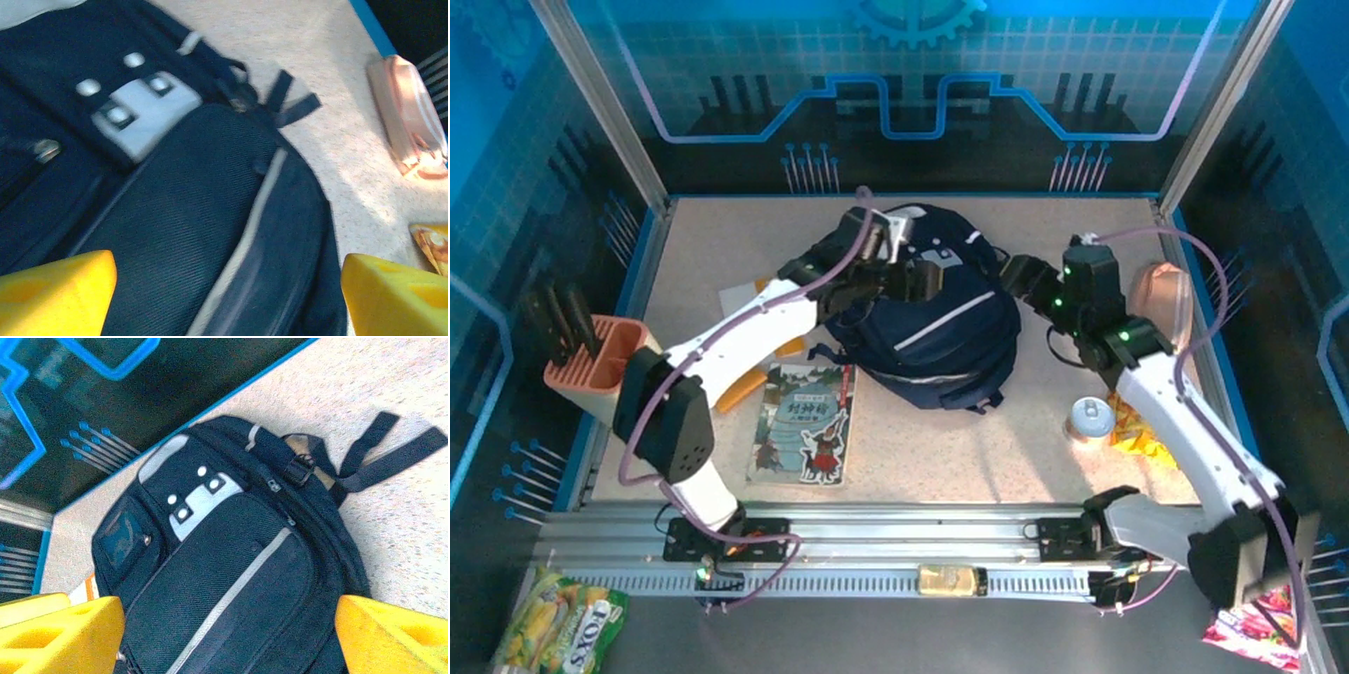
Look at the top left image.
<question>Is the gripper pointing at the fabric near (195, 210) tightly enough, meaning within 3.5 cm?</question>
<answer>no</answer>
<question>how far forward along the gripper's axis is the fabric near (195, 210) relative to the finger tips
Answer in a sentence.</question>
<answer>Counting only the direction the gripper points, the fabric near (195, 210) is ahead of the jaw tips by 10.8 cm.</answer>
